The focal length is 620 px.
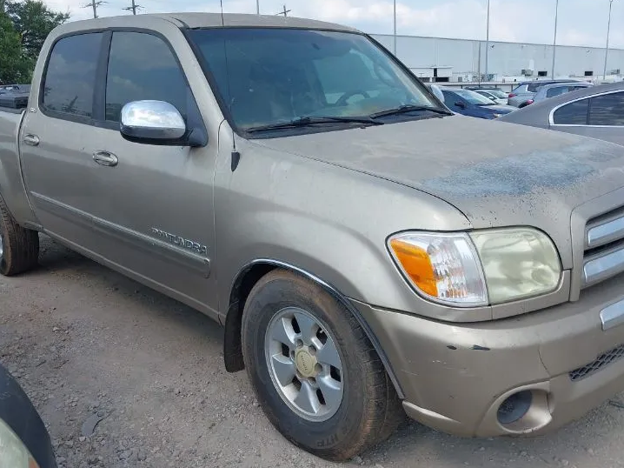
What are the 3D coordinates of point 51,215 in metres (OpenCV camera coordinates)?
(-1.76, -0.13, 4.17)

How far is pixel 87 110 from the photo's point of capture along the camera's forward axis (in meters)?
3.76

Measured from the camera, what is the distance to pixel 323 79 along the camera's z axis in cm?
330

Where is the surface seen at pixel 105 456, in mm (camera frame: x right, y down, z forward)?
(-904, 972, 2712)

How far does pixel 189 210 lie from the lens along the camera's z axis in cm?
295

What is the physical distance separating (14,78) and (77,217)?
126 ft

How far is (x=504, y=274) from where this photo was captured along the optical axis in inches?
80.7

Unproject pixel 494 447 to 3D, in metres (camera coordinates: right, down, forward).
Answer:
(0.79, 0.93, 2.70)

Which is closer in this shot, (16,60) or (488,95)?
(488,95)

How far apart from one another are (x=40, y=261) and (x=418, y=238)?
438cm

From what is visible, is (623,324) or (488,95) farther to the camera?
(488,95)

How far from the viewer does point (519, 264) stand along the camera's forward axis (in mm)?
2072

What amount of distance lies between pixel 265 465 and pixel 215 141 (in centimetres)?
144

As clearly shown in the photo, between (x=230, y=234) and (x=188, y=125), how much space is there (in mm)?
605

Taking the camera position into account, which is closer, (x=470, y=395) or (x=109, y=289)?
(x=470, y=395)

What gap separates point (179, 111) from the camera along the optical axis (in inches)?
117

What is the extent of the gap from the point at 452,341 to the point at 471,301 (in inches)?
5.7

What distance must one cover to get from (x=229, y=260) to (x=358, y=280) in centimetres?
79

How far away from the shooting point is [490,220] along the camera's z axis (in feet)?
6.79

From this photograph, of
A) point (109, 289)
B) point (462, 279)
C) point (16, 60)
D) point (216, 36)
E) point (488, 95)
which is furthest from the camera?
point (16, 60)

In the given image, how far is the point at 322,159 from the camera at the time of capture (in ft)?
8.20

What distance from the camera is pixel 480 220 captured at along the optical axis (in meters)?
2.06

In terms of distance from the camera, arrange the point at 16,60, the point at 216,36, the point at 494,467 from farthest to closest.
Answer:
the point at 16,60 > the point at 216,36 > the point at 494,467
